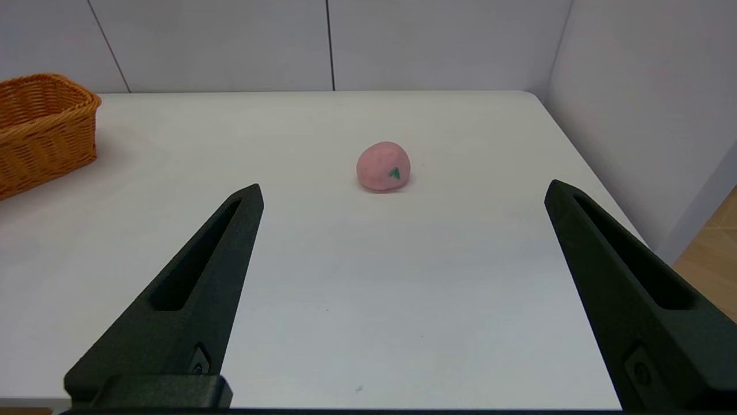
How far back from the lens is the basket? Roughly is fine.
Answer:
Looking through the camera, the basket is about 0.43 m away.
How far back from the lens is the peach? Roughly is fine.
Answer:
Looking through the camera, the peach is about 0.41 m away.
Straight-line distance, the peach seen at (383, 165) to the basket seen at (40, 132)? Roughly is fine.
Answer:
Measured in 3D, the distance from the peach to the basket is 0.40 m.
What gripper opening do I need for the peach? Roughly is fine.
Answer:
Side to side, the width of the peach is about 0.06 m.
